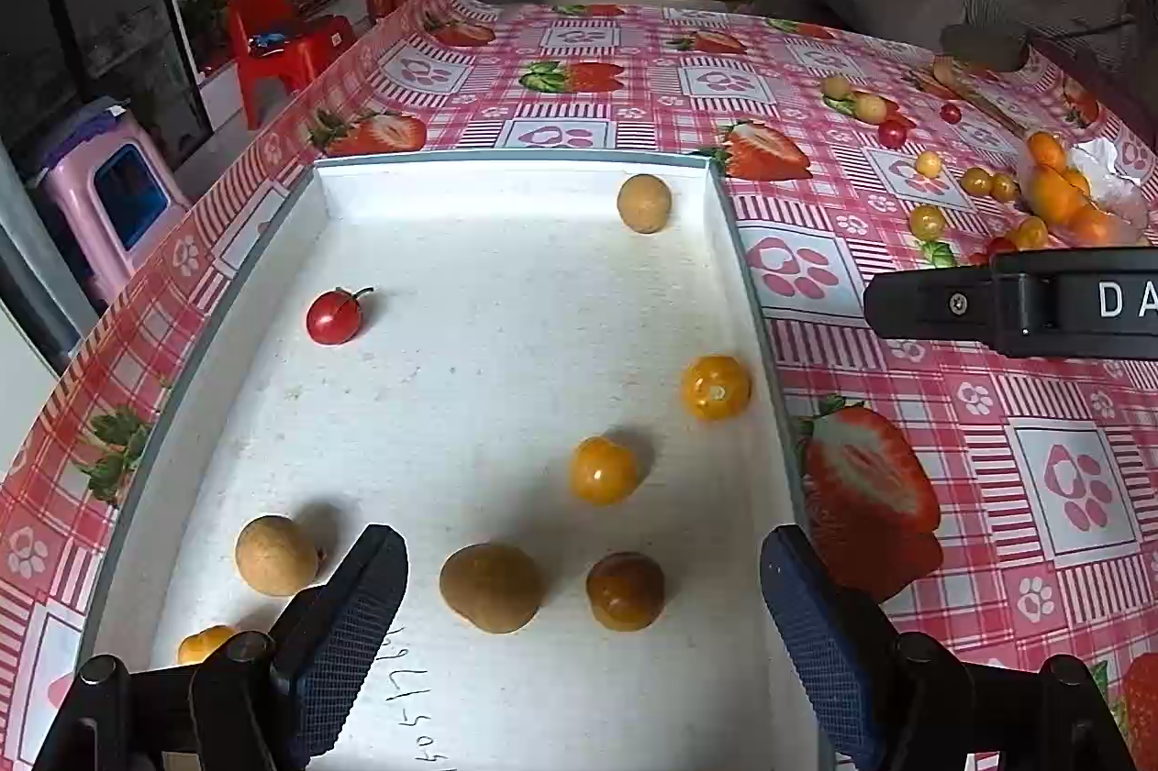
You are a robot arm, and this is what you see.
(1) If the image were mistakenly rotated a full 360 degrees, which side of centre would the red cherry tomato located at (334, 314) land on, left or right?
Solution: Left.
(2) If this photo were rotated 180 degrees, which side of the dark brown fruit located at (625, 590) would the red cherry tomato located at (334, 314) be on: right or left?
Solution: Right.
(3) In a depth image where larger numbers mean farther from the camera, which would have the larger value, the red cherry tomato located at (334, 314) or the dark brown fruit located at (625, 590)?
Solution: The red cherry tomato.
